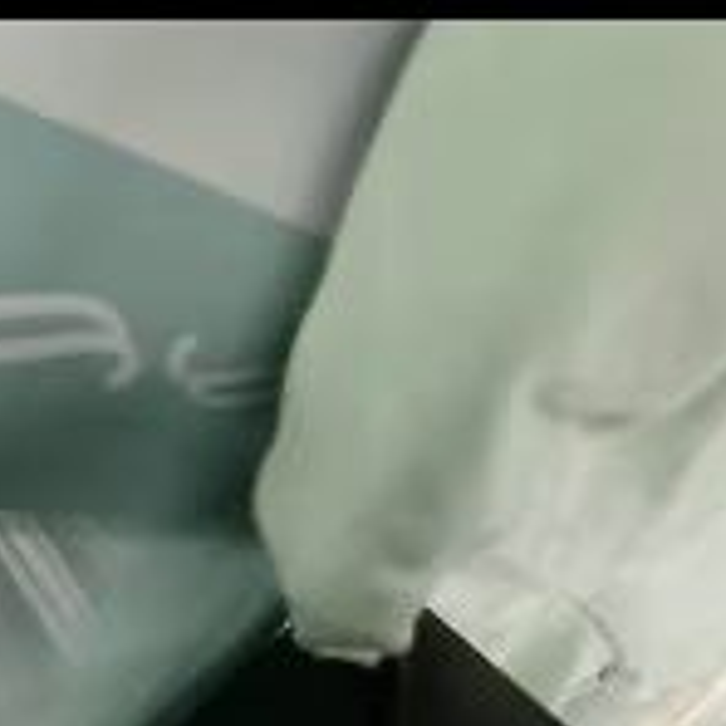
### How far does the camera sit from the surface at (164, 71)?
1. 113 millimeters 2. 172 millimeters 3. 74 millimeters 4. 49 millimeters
1

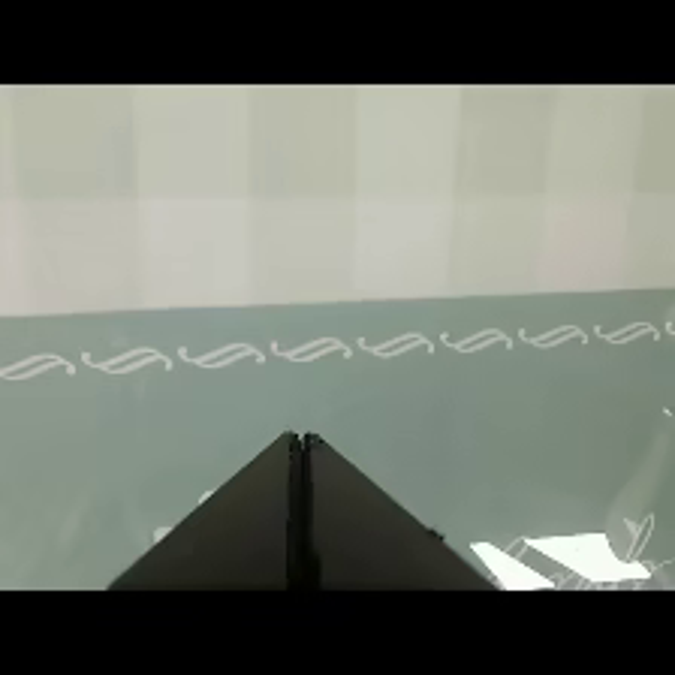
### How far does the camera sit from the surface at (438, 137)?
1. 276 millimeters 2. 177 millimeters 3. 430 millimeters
1

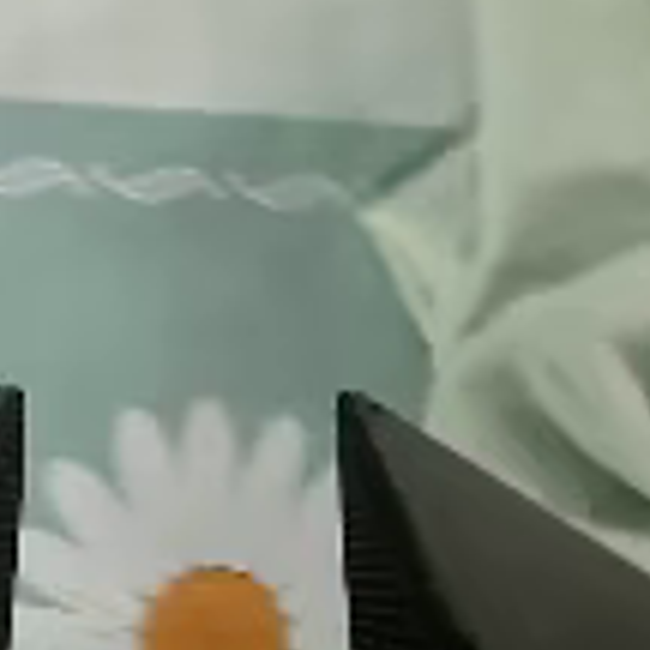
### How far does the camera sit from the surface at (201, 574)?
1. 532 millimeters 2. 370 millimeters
2

